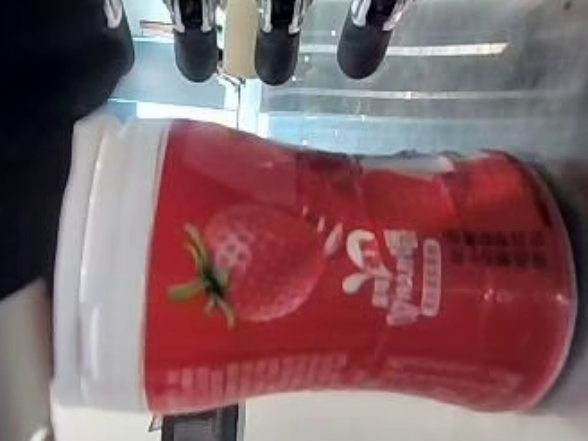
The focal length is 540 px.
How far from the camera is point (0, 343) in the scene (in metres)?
0.06

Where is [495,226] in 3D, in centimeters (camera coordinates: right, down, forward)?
(3.6, 0.1, 10.7)

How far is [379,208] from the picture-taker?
0.10 metres

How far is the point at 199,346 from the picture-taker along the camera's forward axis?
0.09 meters

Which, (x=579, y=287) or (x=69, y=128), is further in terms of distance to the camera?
(x=579, y=287)

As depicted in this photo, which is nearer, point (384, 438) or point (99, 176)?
point (99, 176)

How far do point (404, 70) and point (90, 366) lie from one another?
0.590 feet

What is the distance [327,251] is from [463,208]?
0.03 meters

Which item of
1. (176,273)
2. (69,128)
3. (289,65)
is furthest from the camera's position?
(289,65)

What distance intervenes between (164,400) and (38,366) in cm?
2.8

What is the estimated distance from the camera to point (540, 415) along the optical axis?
128mm

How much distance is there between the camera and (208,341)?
0.09m

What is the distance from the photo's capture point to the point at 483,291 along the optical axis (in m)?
0.10

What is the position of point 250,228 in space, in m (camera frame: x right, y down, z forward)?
(-0.007, 0.001, 0.091)

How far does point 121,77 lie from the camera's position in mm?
64

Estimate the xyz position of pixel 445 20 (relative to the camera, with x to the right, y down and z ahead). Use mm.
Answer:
(50, -68, 189)

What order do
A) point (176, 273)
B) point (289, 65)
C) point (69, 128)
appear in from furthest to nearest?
1. point (289, 65)
2. point (176, 273)
3. point (69, 128)

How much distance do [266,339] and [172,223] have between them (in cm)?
2.5

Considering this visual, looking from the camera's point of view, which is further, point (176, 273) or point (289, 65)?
point (289, 65)

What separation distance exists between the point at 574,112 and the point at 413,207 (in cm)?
4.5

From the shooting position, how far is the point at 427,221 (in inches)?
4.10

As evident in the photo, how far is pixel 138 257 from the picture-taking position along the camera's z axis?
0.08m

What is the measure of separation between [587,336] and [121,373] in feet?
0.29
